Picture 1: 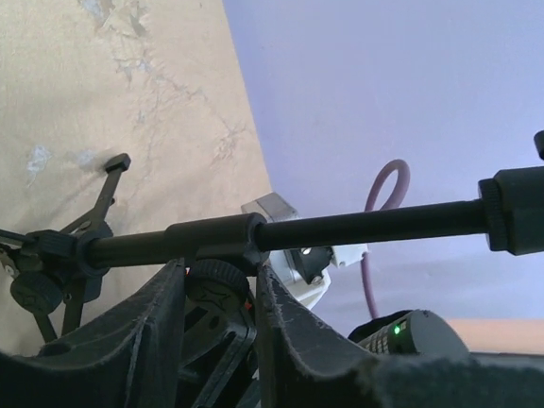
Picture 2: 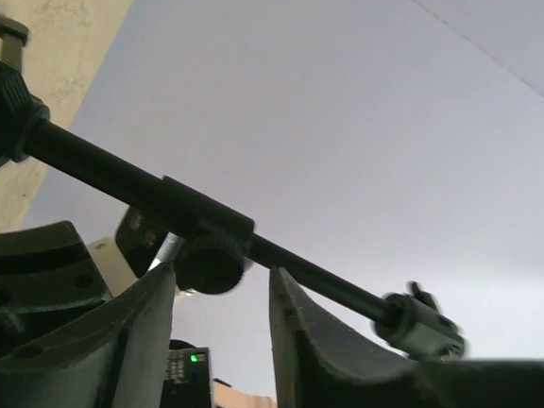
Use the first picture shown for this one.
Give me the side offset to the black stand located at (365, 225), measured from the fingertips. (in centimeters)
4.7 to the right
